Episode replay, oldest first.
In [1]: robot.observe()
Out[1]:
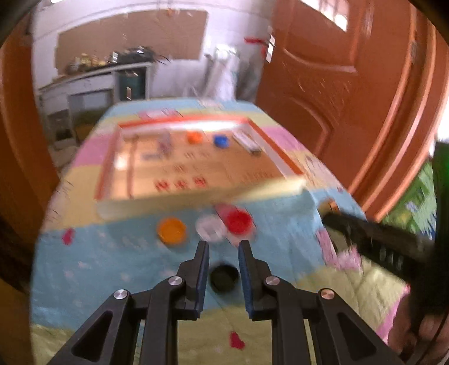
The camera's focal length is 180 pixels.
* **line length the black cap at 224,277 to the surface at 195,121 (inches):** 12.8
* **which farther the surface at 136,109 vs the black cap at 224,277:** surface at 136,109
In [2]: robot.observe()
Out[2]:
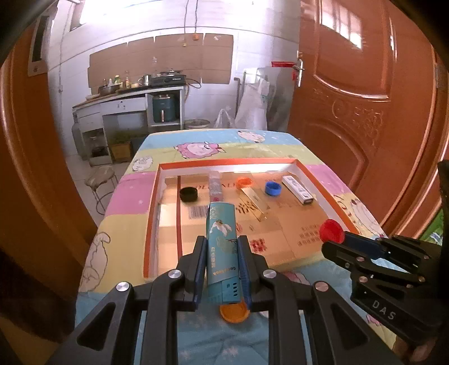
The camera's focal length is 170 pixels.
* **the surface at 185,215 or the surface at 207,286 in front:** surface at 207,286
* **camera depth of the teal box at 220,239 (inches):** 4.7
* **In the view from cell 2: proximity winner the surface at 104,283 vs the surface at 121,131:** surface at 104,283
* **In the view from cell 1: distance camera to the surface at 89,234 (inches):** 6.4
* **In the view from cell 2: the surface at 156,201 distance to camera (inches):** 10.2
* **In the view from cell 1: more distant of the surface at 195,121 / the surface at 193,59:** surface at 193,59
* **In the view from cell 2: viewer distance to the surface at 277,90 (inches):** 54.5
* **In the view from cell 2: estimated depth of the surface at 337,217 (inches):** 9.8
